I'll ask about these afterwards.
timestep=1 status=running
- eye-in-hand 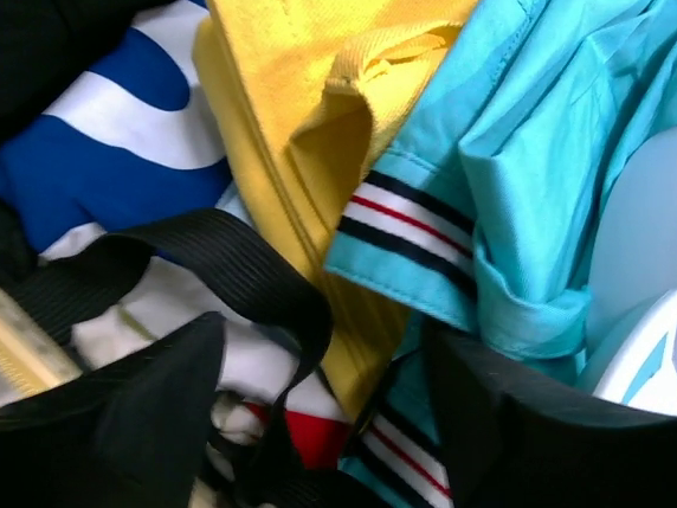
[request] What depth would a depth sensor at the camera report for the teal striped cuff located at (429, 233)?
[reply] 0.117 meters.
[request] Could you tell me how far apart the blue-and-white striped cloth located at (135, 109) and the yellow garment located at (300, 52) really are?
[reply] 0.069 meters.
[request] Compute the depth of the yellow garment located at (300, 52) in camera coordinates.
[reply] 0.146 meters.
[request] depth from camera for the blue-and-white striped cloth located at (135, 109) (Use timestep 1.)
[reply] 0.172 meters.
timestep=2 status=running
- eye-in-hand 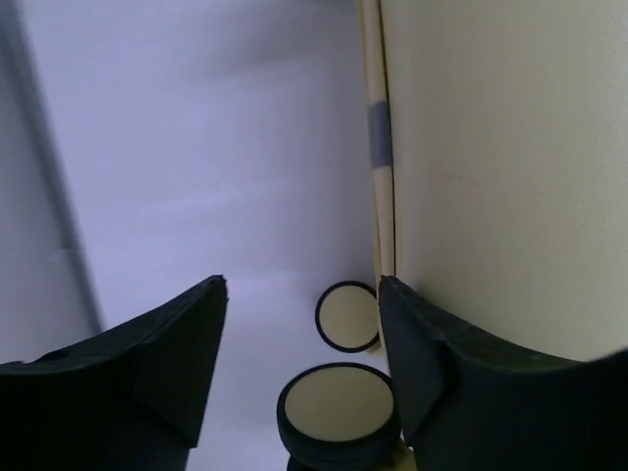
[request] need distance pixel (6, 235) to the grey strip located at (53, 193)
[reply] 0.060 meters.
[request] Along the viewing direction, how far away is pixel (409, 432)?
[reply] 0.104 meters.
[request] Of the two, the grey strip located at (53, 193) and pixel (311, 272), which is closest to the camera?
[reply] Pixel (311, 272).
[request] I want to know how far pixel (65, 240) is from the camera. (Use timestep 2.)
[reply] 0.402 meters.
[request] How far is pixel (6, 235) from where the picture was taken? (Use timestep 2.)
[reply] 0.363 meters.
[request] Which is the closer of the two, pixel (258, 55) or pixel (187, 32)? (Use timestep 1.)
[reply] Pixel (258, 55).
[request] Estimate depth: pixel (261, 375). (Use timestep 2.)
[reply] 0.358 meters.
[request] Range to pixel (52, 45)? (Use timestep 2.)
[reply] 0.350 meters.
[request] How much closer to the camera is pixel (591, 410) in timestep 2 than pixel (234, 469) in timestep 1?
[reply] 0.113 meters.
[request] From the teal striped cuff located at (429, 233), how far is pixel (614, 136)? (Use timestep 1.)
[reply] 0.085 meters.
